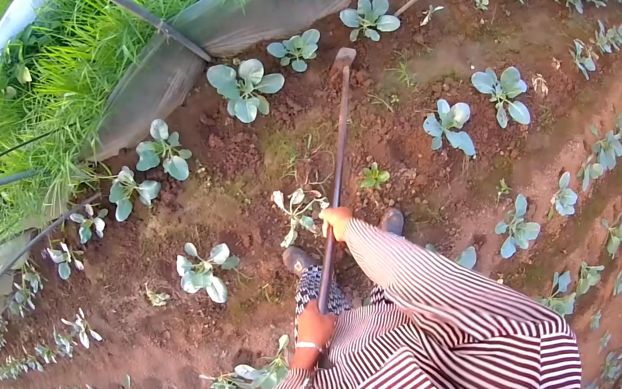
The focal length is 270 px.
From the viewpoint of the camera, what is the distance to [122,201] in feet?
3.543

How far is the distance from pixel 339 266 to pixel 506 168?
1034 mm

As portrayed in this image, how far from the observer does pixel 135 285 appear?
120.4 centimetres

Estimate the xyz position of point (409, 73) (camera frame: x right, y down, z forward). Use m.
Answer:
(0.479, -0.591, 1.142)

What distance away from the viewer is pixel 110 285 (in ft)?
3.923

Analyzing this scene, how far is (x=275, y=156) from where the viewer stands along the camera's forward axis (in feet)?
4.052

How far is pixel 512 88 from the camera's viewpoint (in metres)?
0.901

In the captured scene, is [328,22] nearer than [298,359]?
No

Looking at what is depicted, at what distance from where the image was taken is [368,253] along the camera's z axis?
47.8 cm

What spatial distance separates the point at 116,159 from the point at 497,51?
2.159 m

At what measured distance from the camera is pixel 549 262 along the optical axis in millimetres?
1041

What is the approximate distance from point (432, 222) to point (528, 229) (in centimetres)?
51.2

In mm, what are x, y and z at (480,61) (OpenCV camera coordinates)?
(915, -725, 1093)

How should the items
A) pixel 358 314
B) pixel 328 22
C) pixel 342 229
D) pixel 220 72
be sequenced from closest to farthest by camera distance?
1. pixel 358 314
2. pixel 342 229
3. pixel 220 72
4. pixel 328 22

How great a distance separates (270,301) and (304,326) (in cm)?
83.1

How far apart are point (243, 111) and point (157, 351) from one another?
144.3 cm

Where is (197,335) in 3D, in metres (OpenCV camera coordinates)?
(-0.619, 0.767, 1.221)

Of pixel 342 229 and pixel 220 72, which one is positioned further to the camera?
pixel 220 72

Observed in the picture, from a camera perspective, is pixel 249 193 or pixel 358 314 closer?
pixel 358 314

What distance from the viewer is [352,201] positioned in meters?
1.171

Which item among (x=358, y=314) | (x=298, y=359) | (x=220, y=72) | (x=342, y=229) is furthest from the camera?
(x=220, y=72)

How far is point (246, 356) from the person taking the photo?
120.5cm

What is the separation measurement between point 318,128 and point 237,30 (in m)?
0.596
